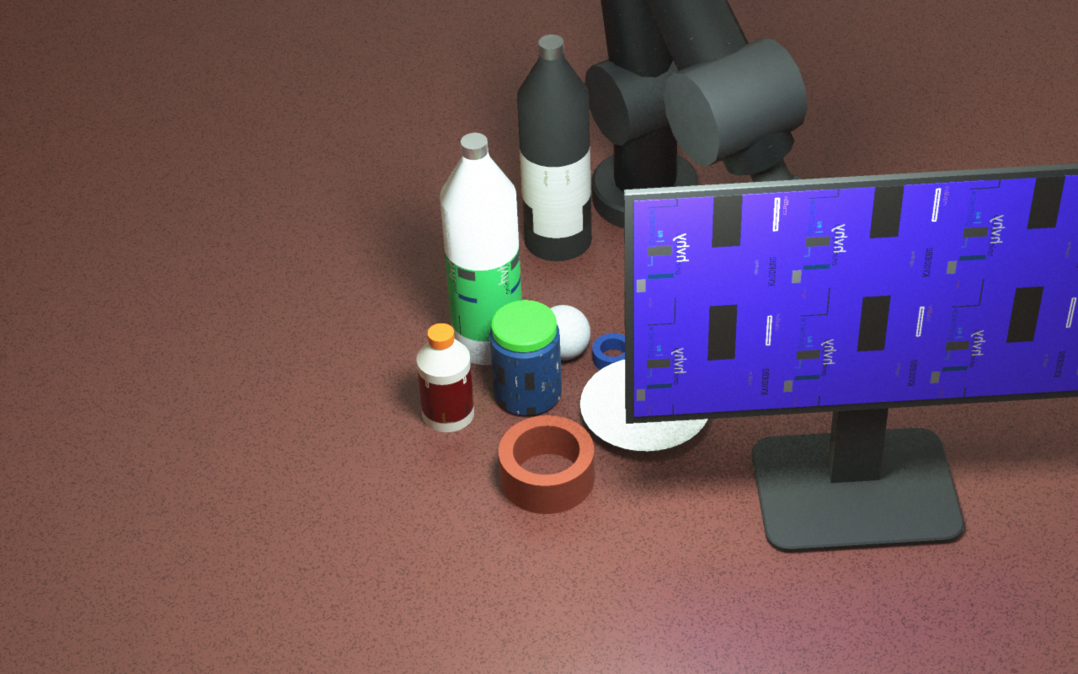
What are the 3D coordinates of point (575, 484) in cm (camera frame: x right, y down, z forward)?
(4.1, 16.4, 219.1)

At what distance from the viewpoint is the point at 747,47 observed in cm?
212.4

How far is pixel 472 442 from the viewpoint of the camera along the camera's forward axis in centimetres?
229.4

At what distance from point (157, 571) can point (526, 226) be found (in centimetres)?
66.5

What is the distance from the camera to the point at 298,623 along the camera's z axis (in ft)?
6.924

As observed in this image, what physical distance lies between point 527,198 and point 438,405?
0.335m

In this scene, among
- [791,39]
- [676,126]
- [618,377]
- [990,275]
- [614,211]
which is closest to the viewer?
[990,275]

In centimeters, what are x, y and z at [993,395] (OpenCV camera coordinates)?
(49.1, 6.3, 211.7)

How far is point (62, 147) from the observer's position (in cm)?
272.6

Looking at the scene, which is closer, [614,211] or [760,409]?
[760,409]

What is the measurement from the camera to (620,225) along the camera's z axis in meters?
2.555

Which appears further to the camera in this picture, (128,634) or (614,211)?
(614,211)

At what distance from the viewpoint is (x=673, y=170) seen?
2.545m

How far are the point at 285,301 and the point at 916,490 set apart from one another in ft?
2.711

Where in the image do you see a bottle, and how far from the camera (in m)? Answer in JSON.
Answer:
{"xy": [555, 156], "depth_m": 2.400}

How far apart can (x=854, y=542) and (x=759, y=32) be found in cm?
98.1

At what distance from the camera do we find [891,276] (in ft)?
6.520

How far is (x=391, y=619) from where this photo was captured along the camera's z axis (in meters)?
2.110
